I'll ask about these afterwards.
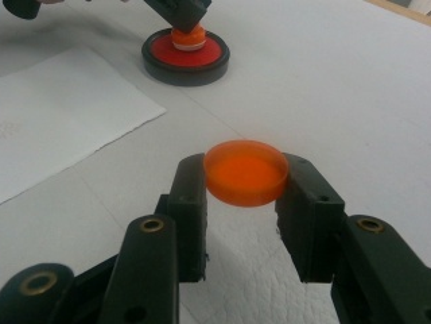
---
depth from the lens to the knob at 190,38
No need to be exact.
0.22 meters, roughly.
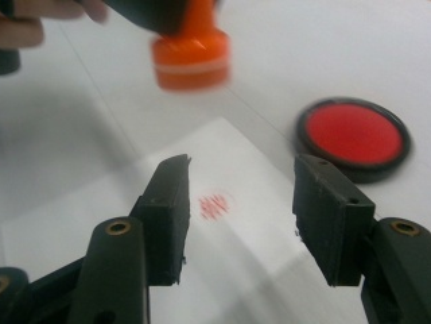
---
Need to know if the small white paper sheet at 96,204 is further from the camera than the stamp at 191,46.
yes
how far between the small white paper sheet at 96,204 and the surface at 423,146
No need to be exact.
They're about 0.21 meters apart.
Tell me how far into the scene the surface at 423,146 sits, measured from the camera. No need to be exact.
It's roughly 0.19 meters from the lens.
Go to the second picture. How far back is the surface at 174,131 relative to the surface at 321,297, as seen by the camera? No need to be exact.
Something like 0.08 meters.
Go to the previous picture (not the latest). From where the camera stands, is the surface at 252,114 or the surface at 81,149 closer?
Looks like the surface at 81,149.
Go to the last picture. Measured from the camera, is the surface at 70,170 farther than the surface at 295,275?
yes
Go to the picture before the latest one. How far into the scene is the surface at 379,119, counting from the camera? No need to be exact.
Roughly 0.21 meters.
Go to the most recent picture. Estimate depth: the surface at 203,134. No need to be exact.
I'd estimate 0.20 meters.
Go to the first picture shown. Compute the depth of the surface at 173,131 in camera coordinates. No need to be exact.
0.19 meters from the camera.
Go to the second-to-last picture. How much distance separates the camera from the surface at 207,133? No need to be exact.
Its depth is about 0.19 meters.
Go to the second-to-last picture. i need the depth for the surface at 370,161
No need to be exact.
Maybe 0.18 meters.
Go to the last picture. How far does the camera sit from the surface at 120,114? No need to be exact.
0.23 meters from the camera.
